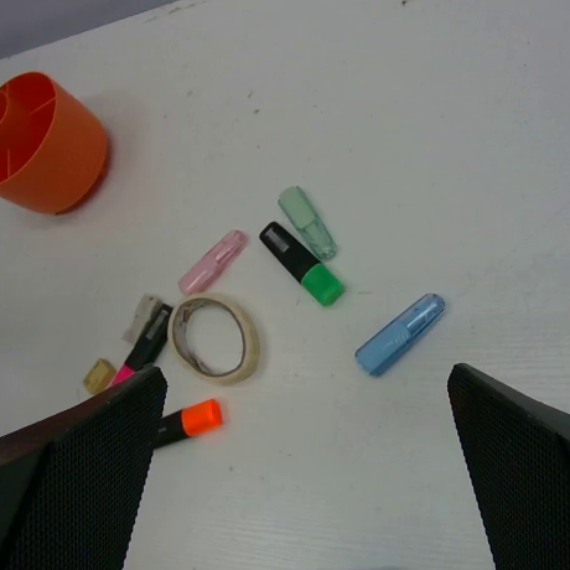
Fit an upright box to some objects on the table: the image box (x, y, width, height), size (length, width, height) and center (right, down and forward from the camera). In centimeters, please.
1. black and green highlighter: [259, 222, 85, 84], [10.4, 2.5, 1.6], [1.5, -2.0, 45.3] cm

